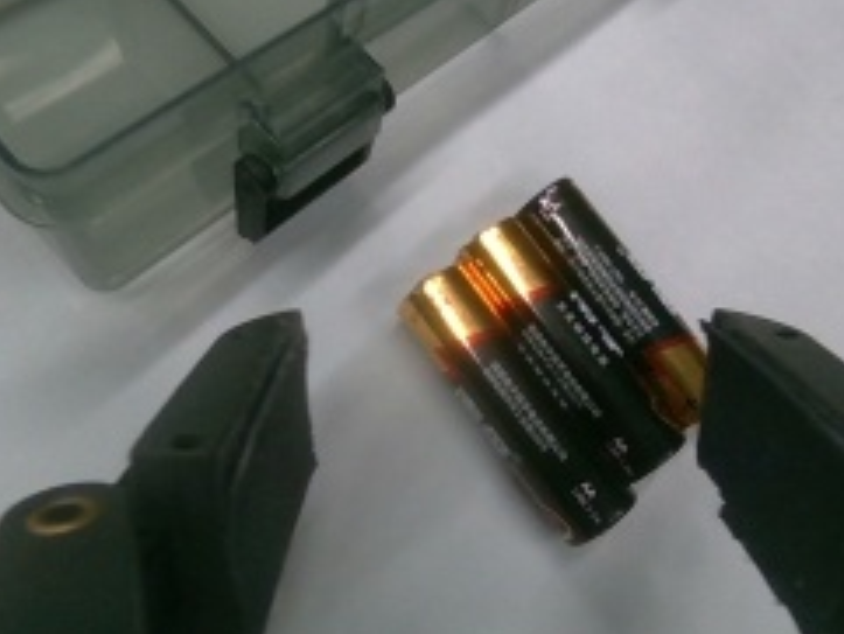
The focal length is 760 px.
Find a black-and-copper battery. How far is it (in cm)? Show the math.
Position in the image: (457, 327)
Opposite edges: (422, 281), (607, 527)
Apparent span = √((607 − 422)² + (527 − 281)²) = 308 px
Actual span ≈ 5.0 cm
Depth = focal length × actual span / apparent span = 760 × 5.0 / 308 = 12.3 cm
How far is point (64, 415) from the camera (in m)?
0.118
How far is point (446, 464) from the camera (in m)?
0.130
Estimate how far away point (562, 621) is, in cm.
12.6
